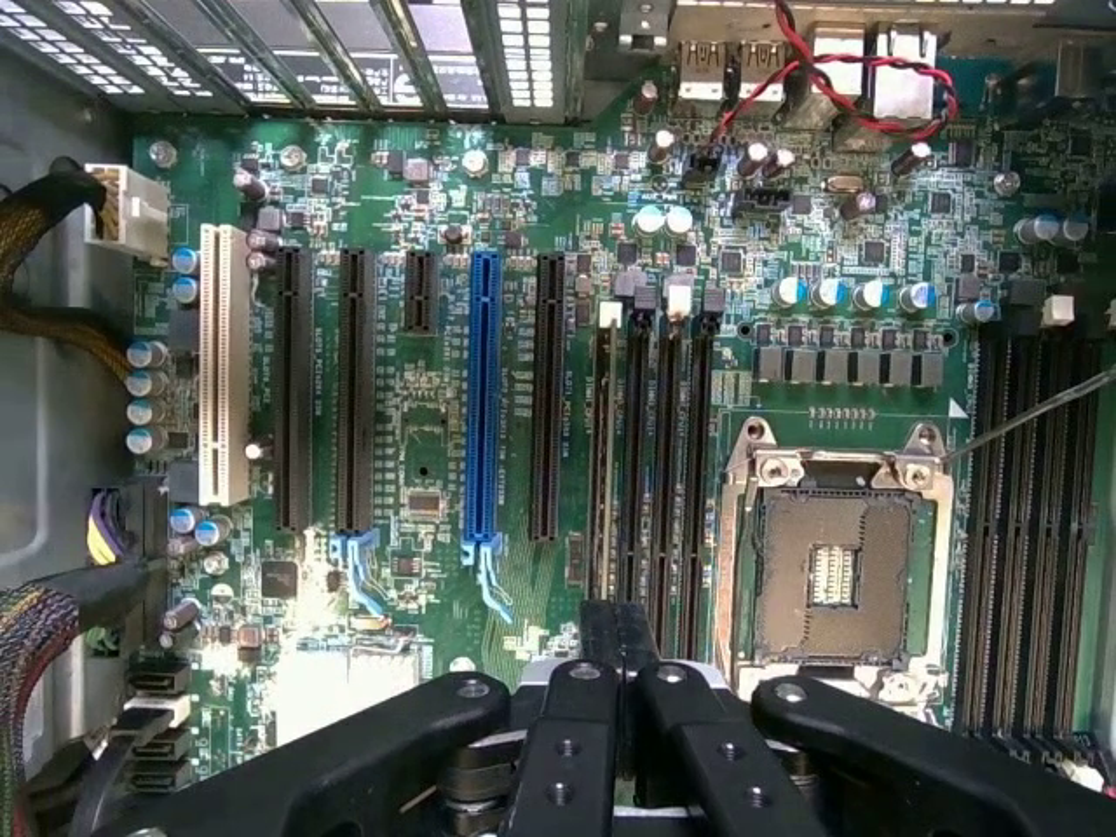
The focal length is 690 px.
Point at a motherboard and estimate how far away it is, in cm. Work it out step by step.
Pixel: (475, 379)
Opposite edges: (129, 439), (1043, 395)
Apparent size = √((1043 - 129)² + (439 - 395)²) = 915 px
Actual size ≈ 29.0 cm
Depth = focal length × actual size / apparent size = 690 × 29.0 / 915 = 21.9 cm
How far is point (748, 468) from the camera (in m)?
0.221
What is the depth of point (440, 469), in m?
0.222
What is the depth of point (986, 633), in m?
0.225
